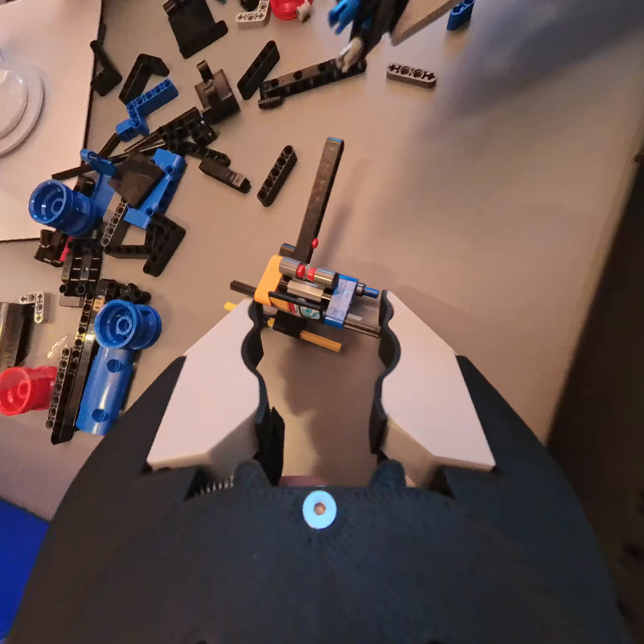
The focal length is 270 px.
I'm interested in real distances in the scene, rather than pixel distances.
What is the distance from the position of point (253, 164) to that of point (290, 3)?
11.0 cm

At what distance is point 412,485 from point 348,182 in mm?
162

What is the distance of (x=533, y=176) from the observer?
0.147 m

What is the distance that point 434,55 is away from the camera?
0.166 meters

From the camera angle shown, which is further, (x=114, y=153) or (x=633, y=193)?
(x=114, y=153)

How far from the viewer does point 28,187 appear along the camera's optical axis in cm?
21.5

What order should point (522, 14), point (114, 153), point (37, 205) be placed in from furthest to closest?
point (114, 153) > point (37, 205) > point (522, 14)

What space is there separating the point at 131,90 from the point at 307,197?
6.52 inches

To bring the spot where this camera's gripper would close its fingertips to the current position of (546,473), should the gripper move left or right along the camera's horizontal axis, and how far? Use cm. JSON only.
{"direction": "right", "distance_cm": 4.8}

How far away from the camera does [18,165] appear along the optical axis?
22.0 cm

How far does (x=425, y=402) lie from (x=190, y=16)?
1.019ft

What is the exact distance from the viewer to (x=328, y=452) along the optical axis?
152 mm

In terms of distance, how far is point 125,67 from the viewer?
0.215 m

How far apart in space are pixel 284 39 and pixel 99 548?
10.88 inches

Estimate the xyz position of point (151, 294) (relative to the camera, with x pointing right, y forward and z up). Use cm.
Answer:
(-11.8, 18.6, 1.9)

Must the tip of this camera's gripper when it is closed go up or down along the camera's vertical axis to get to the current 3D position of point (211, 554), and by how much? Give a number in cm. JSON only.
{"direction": "down", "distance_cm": 5.3}

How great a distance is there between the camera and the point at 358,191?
16.6 centimetres

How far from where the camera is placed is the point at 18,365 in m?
0.198

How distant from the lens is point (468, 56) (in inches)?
6.37

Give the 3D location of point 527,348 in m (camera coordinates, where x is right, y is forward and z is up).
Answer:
(0.105, 0.139, -0.014)

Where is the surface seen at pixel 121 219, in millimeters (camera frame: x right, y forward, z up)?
(-140, 189, 72)

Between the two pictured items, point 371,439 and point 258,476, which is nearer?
point 258,476

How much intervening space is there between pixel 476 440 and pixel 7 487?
0.300 meters

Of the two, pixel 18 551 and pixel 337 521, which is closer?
pixel 337 521

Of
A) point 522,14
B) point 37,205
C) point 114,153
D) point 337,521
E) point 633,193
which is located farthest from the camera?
point 114,153

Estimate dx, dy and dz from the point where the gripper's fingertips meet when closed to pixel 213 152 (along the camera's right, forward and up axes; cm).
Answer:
(-7.4, 3.2, 10.0)

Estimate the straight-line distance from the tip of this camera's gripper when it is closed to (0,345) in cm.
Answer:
23.6
